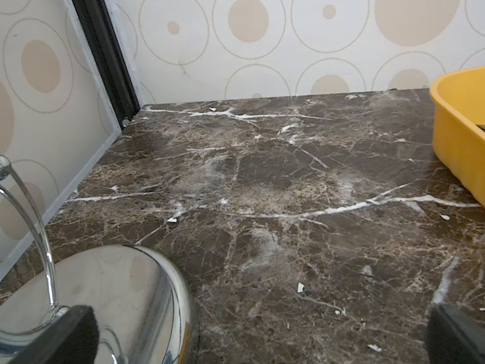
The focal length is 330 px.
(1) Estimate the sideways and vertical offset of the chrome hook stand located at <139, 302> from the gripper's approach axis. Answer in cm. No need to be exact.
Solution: Go 8 cm to the left and 10 cm down.
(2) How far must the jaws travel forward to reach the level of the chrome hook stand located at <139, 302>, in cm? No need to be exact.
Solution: About 9 cm.
